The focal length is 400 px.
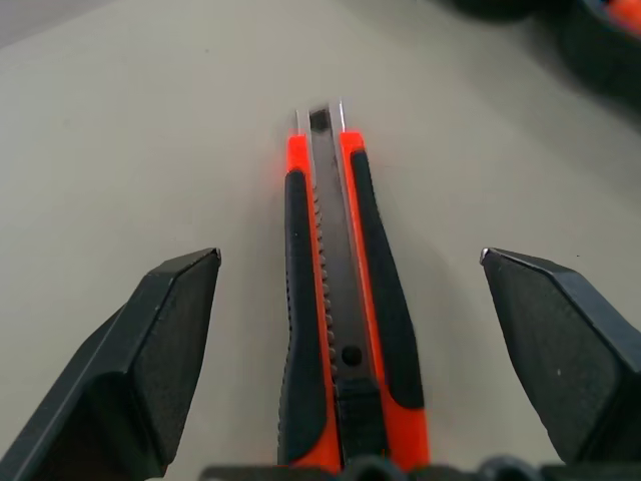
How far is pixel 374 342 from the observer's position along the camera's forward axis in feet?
0.328

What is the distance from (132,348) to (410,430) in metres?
0.062

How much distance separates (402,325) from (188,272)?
0.054 m

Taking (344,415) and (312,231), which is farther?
(312,231)

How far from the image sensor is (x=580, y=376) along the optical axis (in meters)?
0.065

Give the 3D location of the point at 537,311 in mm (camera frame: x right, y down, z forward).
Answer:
(43, 14, 78)

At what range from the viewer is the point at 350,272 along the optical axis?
4.55 inches

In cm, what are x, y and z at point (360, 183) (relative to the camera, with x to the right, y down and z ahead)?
(1.2, -1.8, 12.5)

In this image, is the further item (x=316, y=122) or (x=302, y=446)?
(x=316, y=122)

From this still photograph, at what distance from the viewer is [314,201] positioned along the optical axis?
0.419 ft

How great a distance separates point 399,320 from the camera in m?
0.101

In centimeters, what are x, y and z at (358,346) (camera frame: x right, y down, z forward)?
(0.9, 2.7, 10.3)

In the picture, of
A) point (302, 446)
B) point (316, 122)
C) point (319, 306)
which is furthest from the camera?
point (316, 122)

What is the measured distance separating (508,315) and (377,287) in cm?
3.2

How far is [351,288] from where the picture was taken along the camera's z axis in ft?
0.369

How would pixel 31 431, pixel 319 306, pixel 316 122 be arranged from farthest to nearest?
pixel 316 122, pixel 319 306, pixel 31 431

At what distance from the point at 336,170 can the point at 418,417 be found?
0.276ft

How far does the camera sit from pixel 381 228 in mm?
117

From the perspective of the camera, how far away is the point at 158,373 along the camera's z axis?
65 mm

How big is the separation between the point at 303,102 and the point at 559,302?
127 millimetres

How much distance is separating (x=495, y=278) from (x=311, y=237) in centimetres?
5.1

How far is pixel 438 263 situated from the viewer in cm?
12.8

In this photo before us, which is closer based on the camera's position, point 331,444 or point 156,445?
point 156,445
